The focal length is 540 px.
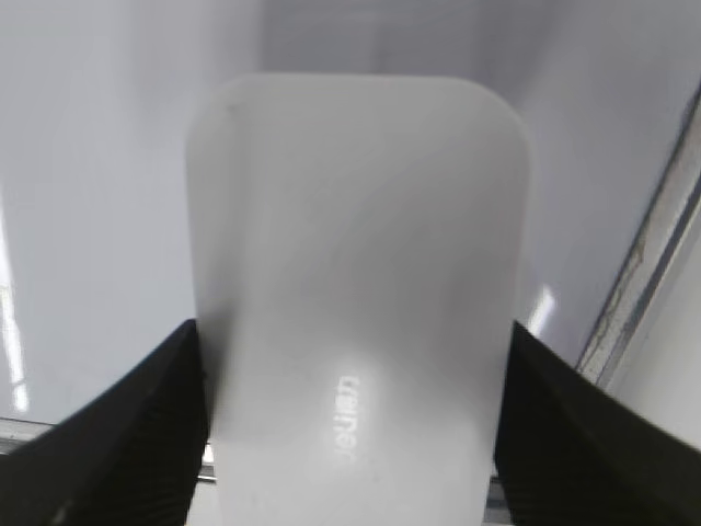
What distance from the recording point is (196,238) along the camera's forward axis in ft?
0.330

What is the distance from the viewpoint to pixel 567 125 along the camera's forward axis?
0.523 feet

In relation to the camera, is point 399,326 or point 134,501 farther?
point 399,326

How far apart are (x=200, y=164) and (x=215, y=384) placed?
0.146 feet

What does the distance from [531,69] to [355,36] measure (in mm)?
51

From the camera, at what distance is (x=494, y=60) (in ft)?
0.504

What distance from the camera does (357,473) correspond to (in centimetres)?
11.6

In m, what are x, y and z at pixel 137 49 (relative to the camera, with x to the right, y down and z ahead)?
(-0.062, -0.055, 0.155)

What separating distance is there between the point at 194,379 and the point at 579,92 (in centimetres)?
12.8

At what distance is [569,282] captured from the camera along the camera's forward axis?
0.599 ft

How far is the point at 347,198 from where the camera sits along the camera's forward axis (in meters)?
0.095

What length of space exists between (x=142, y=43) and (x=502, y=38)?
4.00 inches

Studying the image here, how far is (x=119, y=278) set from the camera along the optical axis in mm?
188

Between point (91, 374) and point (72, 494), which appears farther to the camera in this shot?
point (91, 374)

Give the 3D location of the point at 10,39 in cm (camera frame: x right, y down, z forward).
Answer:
(-9.8, -5.8, 15.4)

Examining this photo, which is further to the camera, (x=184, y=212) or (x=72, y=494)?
(x=184, y=212)

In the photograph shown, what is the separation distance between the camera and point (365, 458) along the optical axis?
114 mm

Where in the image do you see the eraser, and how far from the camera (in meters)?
[351,219], 0.097 meters
